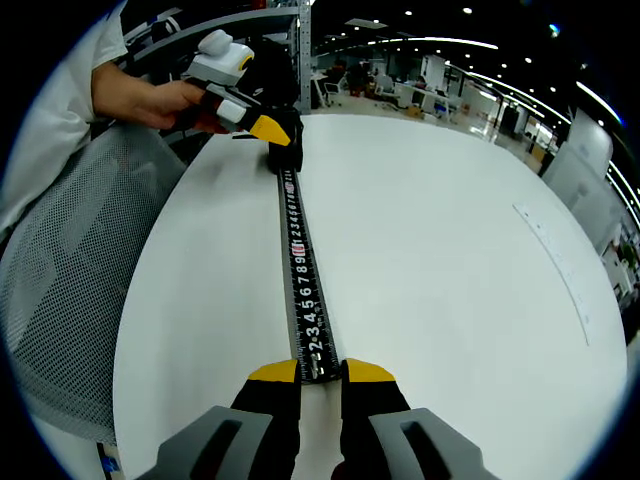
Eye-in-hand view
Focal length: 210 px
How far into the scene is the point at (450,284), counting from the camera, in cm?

15.7

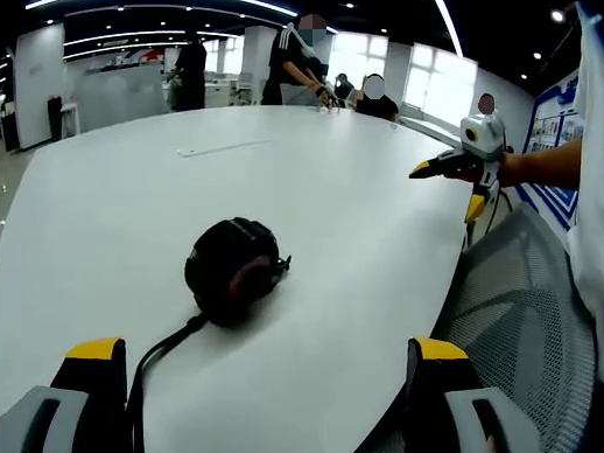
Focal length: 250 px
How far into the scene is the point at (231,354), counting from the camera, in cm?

18.5

